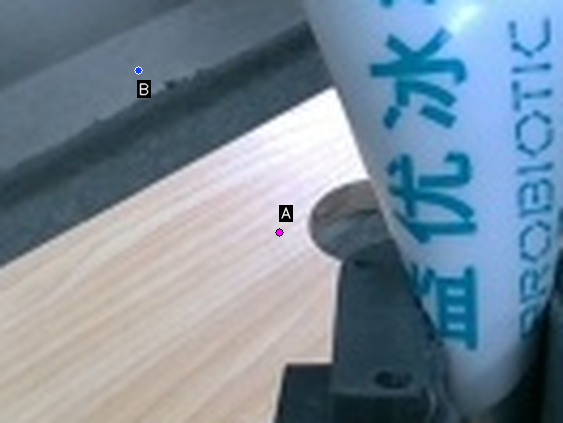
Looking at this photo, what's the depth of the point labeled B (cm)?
157.5 cm
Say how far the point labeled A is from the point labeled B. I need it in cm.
123.2 cm
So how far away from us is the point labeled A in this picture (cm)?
38.8 cm
